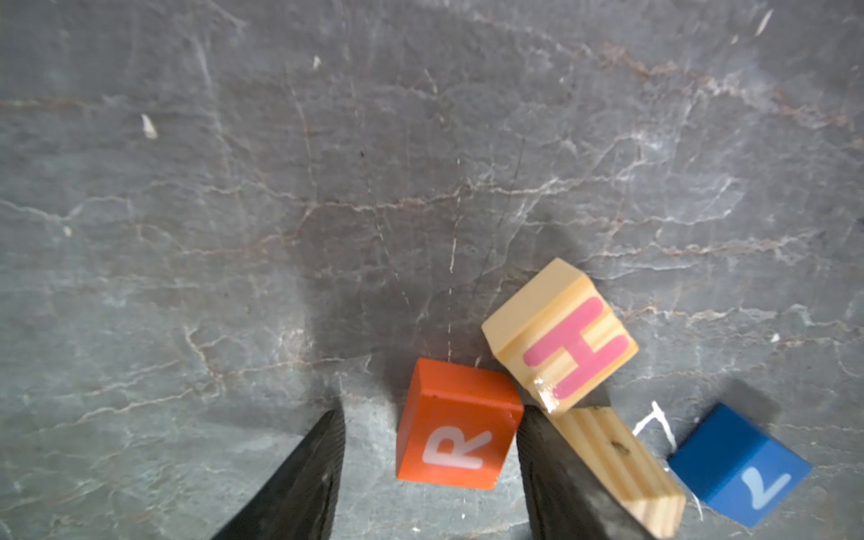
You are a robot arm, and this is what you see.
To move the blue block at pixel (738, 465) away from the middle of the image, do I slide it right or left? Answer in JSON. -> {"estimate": "right"}
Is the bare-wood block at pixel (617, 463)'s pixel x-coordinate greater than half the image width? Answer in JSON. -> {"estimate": "yes"}
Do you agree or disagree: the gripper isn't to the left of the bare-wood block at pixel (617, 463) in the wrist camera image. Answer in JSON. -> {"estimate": "disagree"}
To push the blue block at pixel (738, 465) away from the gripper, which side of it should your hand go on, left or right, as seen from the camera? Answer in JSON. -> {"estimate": "left"}
